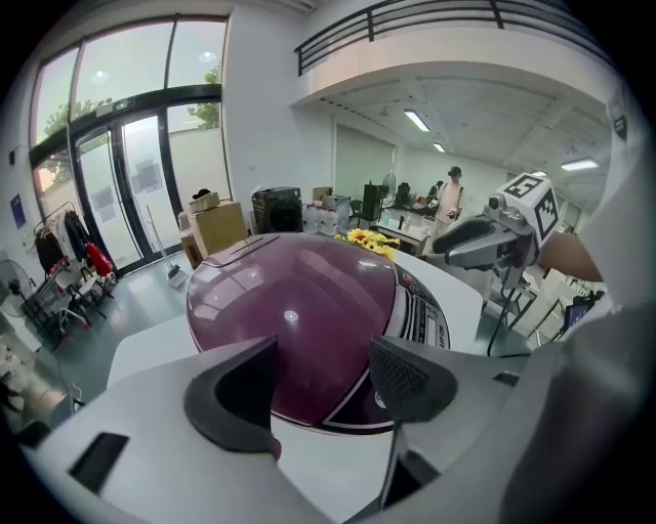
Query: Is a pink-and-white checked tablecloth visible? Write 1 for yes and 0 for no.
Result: 0
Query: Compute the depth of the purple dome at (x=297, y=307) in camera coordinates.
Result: 11 cm
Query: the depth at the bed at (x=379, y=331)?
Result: There isn't a bed in this view.
